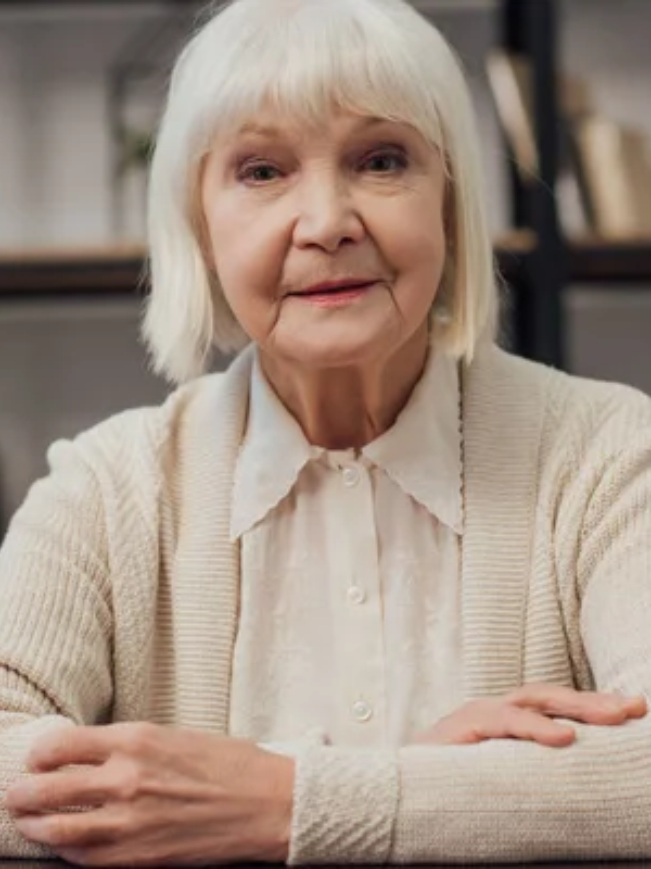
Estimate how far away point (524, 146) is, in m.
2.955
